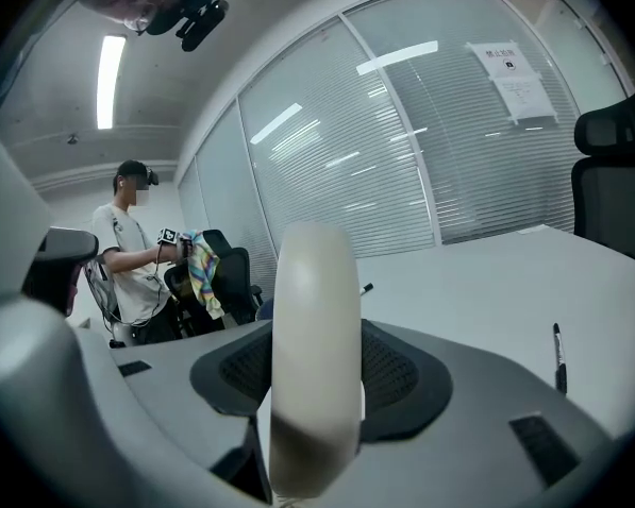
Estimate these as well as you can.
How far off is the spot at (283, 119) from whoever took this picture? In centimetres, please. 87 cm
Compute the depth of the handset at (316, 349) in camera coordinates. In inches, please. 3 in
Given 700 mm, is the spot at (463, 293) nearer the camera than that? Yes
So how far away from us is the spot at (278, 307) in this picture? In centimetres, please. 8 cm
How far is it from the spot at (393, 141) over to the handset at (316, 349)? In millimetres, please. 871 mm
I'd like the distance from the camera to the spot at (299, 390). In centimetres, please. 7 cm
